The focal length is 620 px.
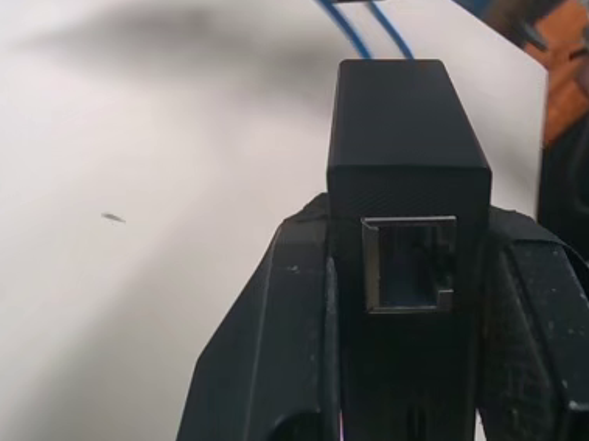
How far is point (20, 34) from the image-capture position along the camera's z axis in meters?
0.251

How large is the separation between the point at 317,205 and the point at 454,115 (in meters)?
0.025

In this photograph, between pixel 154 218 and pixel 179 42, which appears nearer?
pixel 154 218

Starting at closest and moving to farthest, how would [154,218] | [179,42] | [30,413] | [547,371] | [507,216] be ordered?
[547,371] < [507,216] < [30,413] < [154,218] < [179,42]

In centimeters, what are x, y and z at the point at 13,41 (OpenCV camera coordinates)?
(-11.0, -7.1, 24.5)

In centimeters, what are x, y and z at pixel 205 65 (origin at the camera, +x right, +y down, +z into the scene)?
(-4.2, -7.4, 29.5)

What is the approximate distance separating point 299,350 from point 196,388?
1.1cm

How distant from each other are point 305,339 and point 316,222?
0.98 inches

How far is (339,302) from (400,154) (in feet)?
0.067

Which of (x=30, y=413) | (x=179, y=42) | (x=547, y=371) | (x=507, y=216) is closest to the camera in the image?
(x=547, y=371)

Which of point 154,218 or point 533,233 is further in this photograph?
point 154,218

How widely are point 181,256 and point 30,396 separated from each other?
0.065 meters

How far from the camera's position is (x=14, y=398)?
0.159 metres

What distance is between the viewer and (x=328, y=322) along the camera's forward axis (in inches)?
2.70

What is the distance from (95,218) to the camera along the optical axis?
20.6 centimetres

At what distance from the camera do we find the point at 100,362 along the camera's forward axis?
174mm

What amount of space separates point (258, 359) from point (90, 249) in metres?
0.145

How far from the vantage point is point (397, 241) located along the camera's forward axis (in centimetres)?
7.7

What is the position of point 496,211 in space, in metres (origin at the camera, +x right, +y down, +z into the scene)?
(0.029, -0.001, 0.085)

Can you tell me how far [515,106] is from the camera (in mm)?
478

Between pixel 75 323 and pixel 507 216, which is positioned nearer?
pixel 507 216

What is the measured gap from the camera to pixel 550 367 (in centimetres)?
5.9

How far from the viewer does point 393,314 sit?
80mm
